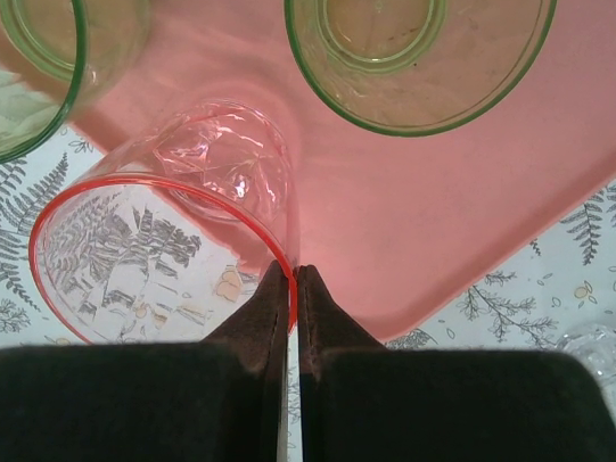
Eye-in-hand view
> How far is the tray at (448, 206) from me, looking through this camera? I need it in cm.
23.0 centimeters
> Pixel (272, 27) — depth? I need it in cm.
19.1 centimeters
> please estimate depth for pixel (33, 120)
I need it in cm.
20.7 centimeters
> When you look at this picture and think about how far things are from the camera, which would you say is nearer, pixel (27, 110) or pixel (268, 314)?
Pixel (268, 314)
